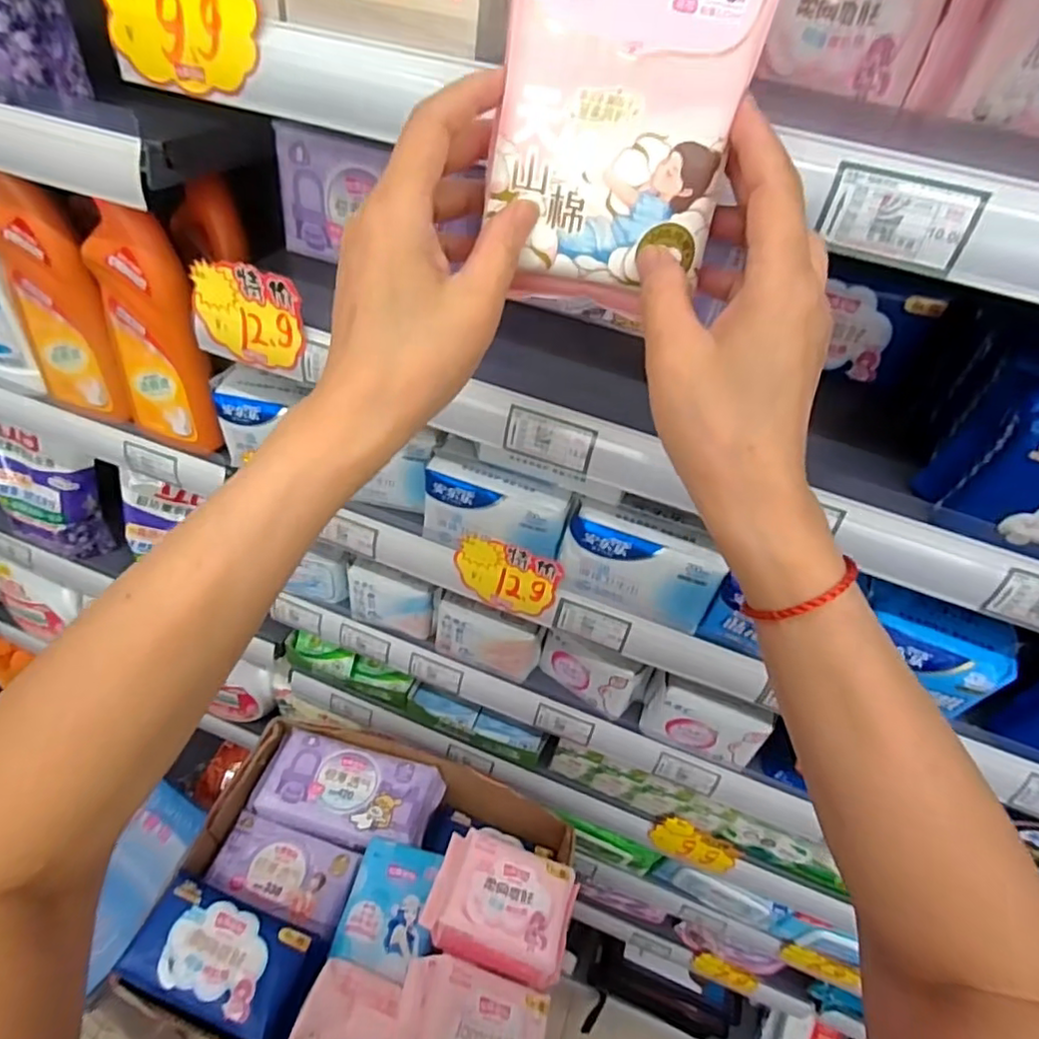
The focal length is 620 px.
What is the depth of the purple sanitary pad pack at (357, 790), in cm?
69.8
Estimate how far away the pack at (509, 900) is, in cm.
55.6
